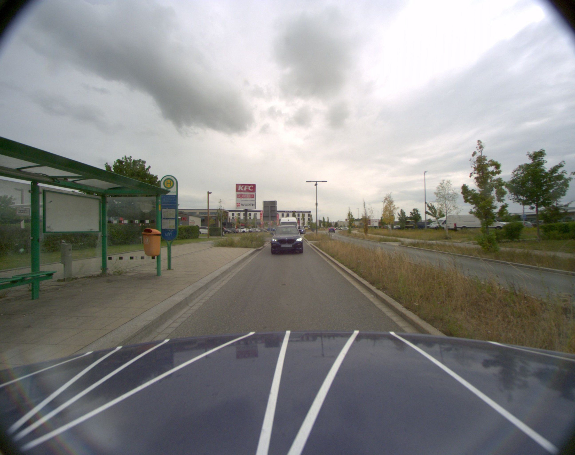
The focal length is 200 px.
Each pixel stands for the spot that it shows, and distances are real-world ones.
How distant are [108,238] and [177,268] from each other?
30.3ft

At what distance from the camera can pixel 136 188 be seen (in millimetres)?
4486

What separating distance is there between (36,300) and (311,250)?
11.7 m

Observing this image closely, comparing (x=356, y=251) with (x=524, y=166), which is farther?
(x=524, y=166)

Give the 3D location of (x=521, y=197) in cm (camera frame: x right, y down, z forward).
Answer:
(1696, -234, 1467)

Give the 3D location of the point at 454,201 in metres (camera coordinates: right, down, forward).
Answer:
(19.05, -3.21, 23.20)

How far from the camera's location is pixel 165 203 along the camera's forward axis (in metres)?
14.8

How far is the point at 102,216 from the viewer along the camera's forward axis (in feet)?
18.1

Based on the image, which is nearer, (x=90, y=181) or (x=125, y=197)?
(x=90, y=181)

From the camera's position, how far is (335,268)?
7945 mm

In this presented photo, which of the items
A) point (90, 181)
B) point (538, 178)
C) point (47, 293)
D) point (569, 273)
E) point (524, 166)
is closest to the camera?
point (90, 181)

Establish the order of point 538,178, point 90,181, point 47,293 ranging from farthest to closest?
point 538,178 → point 47,293 → point 90,181

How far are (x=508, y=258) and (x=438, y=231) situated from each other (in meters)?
26.6

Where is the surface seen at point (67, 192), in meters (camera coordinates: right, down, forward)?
(-5.01, -0.83, 4.57)

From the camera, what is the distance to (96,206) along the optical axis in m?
5.37

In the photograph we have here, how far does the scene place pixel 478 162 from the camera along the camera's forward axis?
35.9ft

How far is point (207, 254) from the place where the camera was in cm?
1100

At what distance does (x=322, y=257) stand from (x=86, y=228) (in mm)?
9128

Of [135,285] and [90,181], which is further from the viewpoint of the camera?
[135,285]

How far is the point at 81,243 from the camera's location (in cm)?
1127

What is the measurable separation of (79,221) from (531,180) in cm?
2388

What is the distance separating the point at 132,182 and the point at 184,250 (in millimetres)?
6289

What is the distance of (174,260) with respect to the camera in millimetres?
8646
